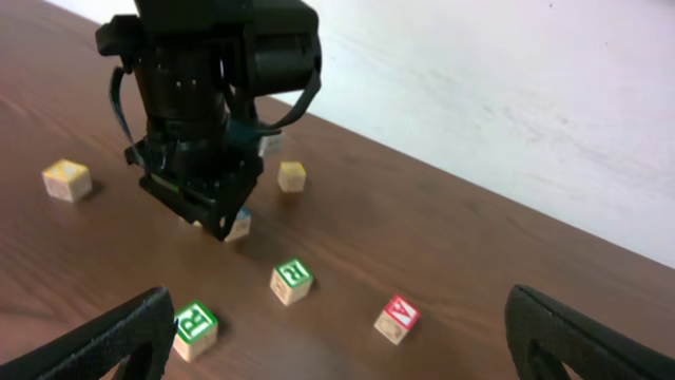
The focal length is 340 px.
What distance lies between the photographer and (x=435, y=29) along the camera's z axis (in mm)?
580

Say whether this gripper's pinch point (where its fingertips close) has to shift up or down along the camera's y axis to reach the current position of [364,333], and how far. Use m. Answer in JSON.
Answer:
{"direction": "down", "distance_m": 0.113}

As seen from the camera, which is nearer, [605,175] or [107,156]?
[107,156]

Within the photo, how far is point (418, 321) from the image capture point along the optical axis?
1.236 feet

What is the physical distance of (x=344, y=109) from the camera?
69.4 centimetres

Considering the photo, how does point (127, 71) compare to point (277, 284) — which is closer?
point (127, 71)

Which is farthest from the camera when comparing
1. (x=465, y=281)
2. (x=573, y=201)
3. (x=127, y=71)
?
(x=573, y=201)

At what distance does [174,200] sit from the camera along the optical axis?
282 mm

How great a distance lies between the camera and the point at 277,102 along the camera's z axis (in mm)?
697

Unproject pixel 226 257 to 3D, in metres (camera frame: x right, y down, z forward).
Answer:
(-0.119, 0.076, 0.376)

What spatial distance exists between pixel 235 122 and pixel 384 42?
0.40m

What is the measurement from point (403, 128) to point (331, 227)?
1.020 feet

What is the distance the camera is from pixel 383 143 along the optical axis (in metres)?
0.70

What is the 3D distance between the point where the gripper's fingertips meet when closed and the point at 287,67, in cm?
19.5

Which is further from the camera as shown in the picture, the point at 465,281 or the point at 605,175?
the point at 605,175

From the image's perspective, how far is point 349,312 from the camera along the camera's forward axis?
364mm

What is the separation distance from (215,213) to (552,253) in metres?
0.53

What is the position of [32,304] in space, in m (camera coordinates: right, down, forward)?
(-0.257, 0.099, 0.288)

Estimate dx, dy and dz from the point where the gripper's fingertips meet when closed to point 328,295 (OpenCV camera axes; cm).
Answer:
(-0.6, 8.2, 27.9)

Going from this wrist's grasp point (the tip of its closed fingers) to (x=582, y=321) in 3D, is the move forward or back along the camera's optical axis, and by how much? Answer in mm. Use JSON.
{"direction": "back", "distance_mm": 24}

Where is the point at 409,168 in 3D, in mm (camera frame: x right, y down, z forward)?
(140, -37, 637)

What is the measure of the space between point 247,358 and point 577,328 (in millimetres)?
290

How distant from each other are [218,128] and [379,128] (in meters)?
0.48

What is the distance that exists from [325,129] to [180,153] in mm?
439

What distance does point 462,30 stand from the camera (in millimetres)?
567

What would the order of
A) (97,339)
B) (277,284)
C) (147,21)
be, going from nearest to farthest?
(97,339)
(147,21)
(277,284)

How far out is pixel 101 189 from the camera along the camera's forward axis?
0.40 m
